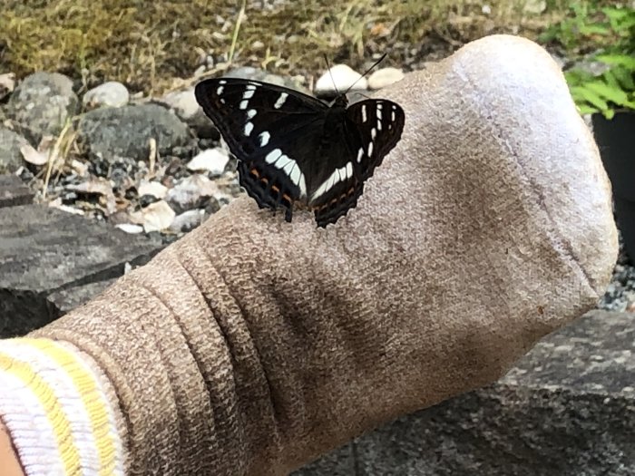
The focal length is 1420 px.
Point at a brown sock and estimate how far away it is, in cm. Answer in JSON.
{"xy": [364, 281], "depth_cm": 45.8}
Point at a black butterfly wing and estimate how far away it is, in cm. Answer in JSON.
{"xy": [266, 134], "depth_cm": 43.5}
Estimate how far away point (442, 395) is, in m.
0.49
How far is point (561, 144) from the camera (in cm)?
44.8
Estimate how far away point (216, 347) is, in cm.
44.7
